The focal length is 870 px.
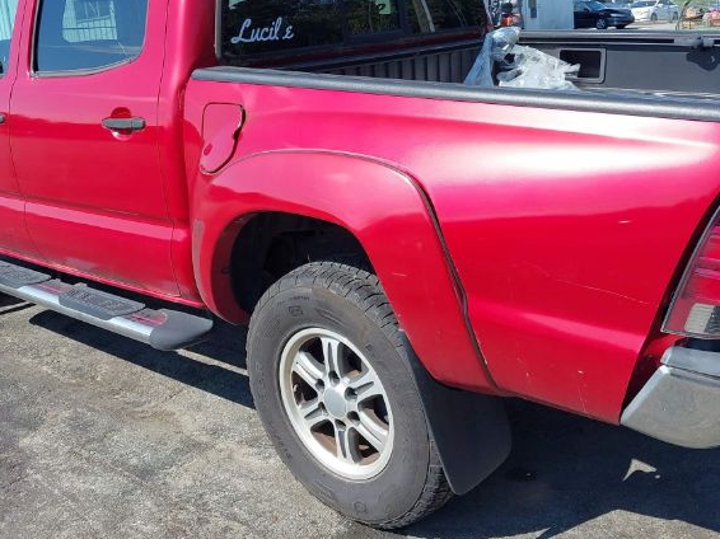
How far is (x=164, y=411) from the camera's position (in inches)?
157

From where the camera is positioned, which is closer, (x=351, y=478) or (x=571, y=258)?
(x=571, y=258)

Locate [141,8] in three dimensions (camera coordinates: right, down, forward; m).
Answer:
(-0.83, -1.00, 3.33)

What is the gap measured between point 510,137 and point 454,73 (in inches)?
86.7

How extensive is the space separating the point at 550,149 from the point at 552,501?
1429mm

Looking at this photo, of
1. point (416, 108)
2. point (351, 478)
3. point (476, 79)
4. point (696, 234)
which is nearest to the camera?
point (696, 234)

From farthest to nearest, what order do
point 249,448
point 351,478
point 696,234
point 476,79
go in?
point 476,79 → point 249,448 → point 351,478 → point 696,234

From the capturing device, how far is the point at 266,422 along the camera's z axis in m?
3.20

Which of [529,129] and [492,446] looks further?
[492,446]

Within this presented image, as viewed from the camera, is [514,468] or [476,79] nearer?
[514,468]

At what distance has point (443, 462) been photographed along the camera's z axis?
263cm

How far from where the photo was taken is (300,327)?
292cm

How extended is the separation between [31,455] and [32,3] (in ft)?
6.40

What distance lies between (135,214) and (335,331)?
1115 millimetres

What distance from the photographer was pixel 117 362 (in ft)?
15.0

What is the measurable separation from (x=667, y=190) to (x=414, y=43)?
7.67 feet

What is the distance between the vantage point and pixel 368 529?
9.82 ft

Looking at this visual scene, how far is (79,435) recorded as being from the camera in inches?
150

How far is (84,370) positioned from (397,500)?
2.26m

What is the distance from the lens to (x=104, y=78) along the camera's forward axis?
3.42m

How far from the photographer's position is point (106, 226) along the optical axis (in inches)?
142

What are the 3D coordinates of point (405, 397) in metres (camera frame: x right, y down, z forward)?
(0.14, 0.38, 2.65)

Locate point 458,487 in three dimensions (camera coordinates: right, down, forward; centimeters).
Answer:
(30, 66, 268)
